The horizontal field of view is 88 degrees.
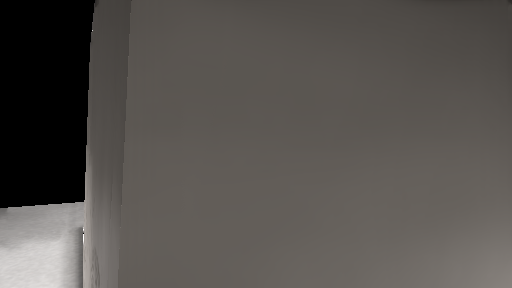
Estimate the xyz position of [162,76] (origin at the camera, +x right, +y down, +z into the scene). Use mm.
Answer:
(-140, -101, 402)

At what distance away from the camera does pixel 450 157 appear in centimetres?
96.3

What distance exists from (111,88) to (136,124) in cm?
26.8

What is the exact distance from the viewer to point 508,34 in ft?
3.737

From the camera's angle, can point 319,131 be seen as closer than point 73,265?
Yes

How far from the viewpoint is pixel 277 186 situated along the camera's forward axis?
545 millimetres

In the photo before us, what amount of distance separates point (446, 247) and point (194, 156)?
1.088 meters

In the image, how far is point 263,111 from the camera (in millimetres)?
507

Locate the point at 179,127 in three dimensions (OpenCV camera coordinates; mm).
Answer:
(-121, -26, 424)

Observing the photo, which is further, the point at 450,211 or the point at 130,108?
the point at 450,211

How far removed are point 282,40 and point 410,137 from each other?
534mm

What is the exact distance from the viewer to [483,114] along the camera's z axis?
42.73 inches

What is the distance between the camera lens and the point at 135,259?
16.11 inches

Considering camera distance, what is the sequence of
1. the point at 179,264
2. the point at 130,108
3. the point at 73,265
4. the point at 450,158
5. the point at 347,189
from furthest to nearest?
1. the point at 73,265
2. the point at 450,158
3. the point at 347,189
4. the point at 179,264
5. the point at 130,108

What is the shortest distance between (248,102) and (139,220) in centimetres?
26.4

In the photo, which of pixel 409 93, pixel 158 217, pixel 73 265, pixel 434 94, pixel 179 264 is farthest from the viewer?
pixel 73 265

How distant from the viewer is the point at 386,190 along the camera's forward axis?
76.2cm

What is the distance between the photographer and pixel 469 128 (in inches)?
40.38

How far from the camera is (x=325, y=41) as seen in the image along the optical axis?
573 millimetres

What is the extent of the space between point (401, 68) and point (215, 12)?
0.556 m

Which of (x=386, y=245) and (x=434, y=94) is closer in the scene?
(x=386, y=245)

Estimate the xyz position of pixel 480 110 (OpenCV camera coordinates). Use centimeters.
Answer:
(89.3, -13.3, 106.4)

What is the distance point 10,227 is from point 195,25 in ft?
16.224
